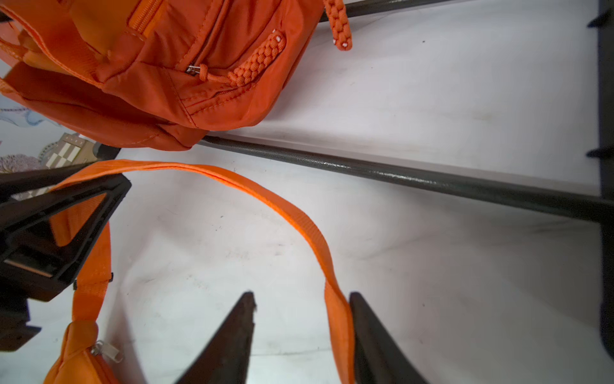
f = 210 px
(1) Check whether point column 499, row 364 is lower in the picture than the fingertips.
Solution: Yes.
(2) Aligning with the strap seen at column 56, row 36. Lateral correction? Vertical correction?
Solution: 150 millimeters to the left, 105 millimeters up.
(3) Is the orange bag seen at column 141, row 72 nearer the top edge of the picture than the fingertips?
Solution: Yes.
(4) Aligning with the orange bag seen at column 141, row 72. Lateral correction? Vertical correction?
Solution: 121 millimeters to the left, 86 millimeters up.
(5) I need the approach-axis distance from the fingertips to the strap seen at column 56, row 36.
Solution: 91 millimeters.
